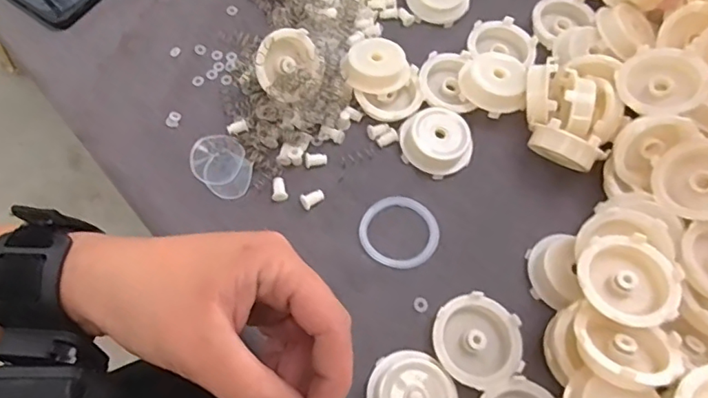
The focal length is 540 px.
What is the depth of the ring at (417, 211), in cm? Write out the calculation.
Edge pixels: (358, 232), (440, 232)
True size ~ 5.8 cm
Size in pixels = 440 - 358 = 82 px
Depth = focal length * true size / size in pixels = 540 * 5.8 / 82 = 38.2 cm
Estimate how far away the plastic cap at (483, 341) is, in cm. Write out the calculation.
Edge pixels: (478, 291), (479, 391)
True size ~ 6.3 cm
Size in pixels = sqrt((479 - 478)**2 + (391 - 291)**2) = 100 px
Depth = focal length * true size / size in pixels = 540 * 6.3 / 100 = 34.0 cm
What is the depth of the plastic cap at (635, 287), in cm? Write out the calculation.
Edge pixels: (577, 280), (679, 280)
True size ~ 6.1 cm
Size in pixels = 679 - 577 = 102 px
Depth = focal length * true size / size in pixels = 540 * 6.1 / 102 = 32.3 cm
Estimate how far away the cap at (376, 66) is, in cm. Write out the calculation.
Edge pixels: (341, 66), (409, 66)
True size ~ 5.4 cm
Size in pixels = 409 - 341 = 68 px
Depth = focal length * true size / size in pixels = 540 * 5.4 / 68 = 42.9 cm
